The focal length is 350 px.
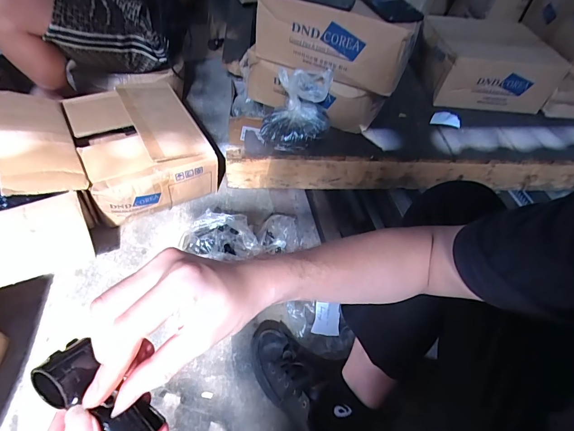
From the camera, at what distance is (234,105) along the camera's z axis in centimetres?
105.6

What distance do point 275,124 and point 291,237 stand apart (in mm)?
259

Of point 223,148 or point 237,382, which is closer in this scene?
point 237,382

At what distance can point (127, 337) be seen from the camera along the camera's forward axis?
203mm

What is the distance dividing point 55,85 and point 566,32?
1.494 meters

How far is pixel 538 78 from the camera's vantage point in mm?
978

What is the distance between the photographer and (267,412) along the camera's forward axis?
0.603 meters

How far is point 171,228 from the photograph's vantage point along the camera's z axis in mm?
829

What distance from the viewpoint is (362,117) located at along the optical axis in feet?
2.818

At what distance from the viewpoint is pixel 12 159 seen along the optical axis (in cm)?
68.8

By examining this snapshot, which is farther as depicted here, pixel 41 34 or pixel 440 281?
pixel 41 34

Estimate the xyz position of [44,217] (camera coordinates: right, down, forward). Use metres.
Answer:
(-0.478, 0.004, 0.689)

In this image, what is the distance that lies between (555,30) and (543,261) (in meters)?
1.169

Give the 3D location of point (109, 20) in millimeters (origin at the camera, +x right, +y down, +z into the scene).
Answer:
(-426, -468, 839)

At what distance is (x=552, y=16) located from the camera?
1083 mm

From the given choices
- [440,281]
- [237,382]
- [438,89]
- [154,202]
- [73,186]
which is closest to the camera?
[440,281]

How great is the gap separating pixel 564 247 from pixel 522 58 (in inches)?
38.48

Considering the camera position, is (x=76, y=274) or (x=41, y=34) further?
(x=41, y=34)

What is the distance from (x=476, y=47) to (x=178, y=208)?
1.048 metres

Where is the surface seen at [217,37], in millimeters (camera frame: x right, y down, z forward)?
(-303, -779, 1536)

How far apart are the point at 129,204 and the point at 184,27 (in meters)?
0.689

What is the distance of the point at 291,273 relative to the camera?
0.948 ft

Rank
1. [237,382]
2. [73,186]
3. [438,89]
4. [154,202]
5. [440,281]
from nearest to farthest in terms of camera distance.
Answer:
[440,281], [237,382], [73,186], [154,202], [438,89]
